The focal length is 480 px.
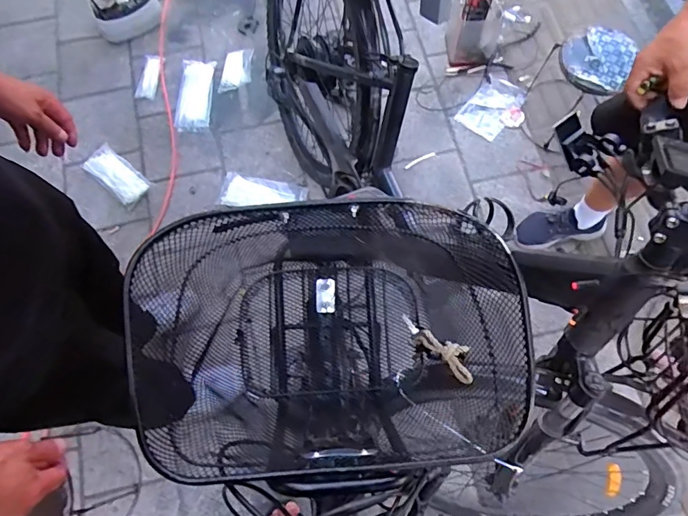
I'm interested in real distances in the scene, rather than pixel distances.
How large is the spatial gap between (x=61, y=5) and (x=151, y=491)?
1.718m

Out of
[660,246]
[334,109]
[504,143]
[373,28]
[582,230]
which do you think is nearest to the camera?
[660,246]

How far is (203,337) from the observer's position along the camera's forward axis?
541 mm

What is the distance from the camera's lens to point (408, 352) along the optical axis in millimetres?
655

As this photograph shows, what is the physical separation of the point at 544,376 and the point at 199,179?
1.132 meters

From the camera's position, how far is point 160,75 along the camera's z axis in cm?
167.5

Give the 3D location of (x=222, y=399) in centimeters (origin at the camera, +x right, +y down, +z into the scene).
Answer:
(-15.3, 17.8, 60.0)

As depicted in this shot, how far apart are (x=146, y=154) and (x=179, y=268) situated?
1.301m

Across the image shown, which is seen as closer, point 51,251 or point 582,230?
point 51,251

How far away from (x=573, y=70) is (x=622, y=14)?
566 mm

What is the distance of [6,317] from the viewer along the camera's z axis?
54.1cm

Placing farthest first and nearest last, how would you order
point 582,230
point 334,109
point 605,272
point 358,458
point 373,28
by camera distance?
point 582,230, point 334,109, point 373,28, point 605,272, point 358,458

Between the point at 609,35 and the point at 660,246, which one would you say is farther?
the point at 609,35

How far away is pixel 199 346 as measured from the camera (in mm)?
535

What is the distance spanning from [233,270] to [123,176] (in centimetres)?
110.7

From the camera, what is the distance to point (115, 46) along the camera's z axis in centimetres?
175.4

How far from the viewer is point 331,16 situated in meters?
1.211

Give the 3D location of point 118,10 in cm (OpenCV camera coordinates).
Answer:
(-81.4, -89.4, 172.5)

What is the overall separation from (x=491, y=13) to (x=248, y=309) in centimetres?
136.9

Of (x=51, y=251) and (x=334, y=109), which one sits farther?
(x=334, y=109)

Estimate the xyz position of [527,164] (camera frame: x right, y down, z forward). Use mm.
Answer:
(576, -295, 1503)

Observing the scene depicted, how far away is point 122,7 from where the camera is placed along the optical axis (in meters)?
1.743

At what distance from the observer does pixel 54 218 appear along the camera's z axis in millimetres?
641
